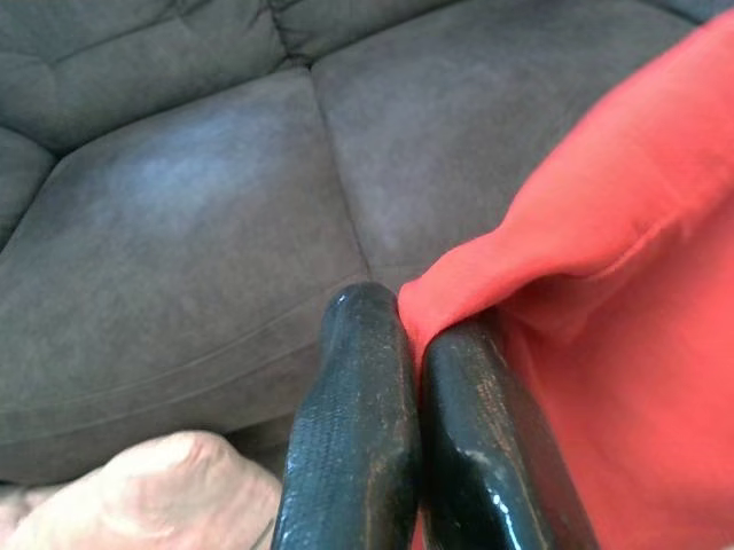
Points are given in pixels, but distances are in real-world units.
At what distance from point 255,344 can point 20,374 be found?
0.839 feet

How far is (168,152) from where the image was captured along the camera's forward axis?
2.170ft

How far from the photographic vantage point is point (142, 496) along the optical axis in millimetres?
499

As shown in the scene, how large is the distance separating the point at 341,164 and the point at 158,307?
0.856 feet

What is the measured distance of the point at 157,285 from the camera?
501 millimetres

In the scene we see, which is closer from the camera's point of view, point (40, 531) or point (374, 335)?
point (374, 335)

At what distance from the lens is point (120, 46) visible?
0.759 meters

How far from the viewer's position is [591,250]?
0.243 ft

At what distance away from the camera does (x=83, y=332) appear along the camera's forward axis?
49.9 centimetres

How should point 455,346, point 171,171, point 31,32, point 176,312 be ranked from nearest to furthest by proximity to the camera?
point 455,346, point 176,312, point 171,171, point 31,32

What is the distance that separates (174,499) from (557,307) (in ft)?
1.795

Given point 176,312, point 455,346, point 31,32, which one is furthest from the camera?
point 31,32

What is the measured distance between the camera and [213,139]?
64.9 cm

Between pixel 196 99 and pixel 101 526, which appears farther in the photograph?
pixel 196 99

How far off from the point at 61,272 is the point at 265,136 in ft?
0.973

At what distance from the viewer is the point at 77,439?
52.2cm

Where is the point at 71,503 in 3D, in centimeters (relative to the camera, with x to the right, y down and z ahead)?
(-32.7, 25.5, 51.1)

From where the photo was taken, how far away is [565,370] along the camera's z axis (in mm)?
95

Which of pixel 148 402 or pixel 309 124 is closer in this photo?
pixel 148 402

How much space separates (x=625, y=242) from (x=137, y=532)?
0.592 meters

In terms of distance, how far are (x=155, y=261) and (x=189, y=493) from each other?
0.855 feet

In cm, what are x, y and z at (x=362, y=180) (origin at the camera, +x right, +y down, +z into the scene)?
(-0.6, -10.5, 53.1)

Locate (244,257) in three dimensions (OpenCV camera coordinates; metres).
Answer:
(-0.132, -0.016, 0.499)
